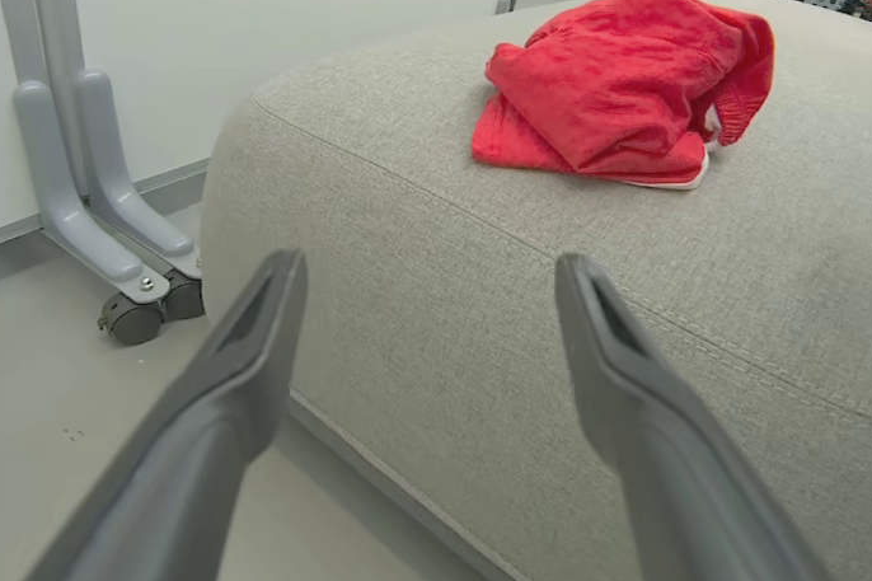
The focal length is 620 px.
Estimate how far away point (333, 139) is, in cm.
42.7
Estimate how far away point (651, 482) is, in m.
0.07
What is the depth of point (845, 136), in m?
0.47
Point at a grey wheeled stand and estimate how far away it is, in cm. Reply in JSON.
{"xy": [92, 205], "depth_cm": 76.3}
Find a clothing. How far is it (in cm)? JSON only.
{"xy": [634, 84], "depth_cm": 34.4}
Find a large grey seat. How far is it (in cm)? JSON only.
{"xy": [803, 272], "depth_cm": 32.5}
